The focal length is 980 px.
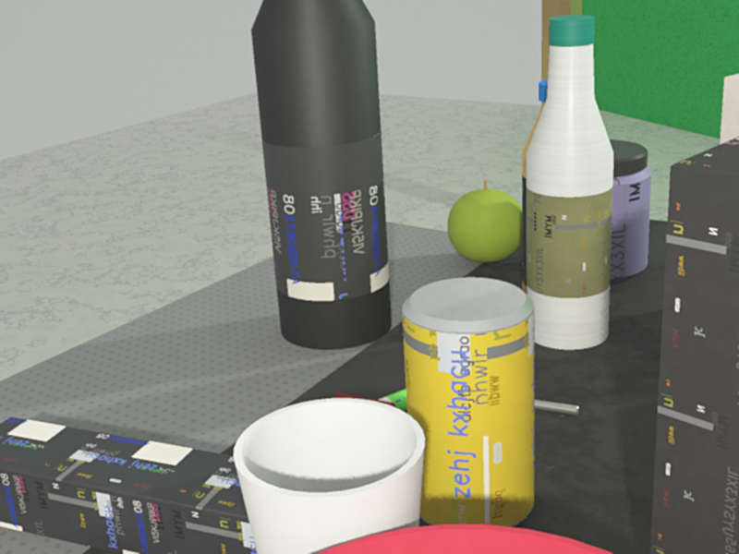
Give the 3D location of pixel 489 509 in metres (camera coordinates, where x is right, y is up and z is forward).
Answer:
(0.061, -0.118, 0.497)

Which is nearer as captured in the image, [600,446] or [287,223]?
[600,446]

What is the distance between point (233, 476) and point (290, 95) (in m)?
0.282

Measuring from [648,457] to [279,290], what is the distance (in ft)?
0.999

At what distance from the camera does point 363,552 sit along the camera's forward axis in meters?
0.353

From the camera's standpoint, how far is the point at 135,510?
494 mm

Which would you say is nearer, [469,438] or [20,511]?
[469,438]

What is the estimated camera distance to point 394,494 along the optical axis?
36.2 cm

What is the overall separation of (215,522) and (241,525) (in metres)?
0.015

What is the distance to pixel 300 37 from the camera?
65.2 cm

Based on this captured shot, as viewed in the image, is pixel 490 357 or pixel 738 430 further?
pixel 490 357

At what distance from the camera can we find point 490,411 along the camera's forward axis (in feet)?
1.567

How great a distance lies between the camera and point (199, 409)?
65.8 centimetres

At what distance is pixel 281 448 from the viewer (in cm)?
41.4

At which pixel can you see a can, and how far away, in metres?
[472,399], 0.474 metres

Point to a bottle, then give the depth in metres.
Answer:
(569, 198), 0.670 metres

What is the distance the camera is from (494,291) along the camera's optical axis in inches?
19.60

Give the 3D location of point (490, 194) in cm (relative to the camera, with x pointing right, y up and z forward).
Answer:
(10.8, 7.3, 86.7)

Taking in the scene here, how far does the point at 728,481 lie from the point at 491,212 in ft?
1.608
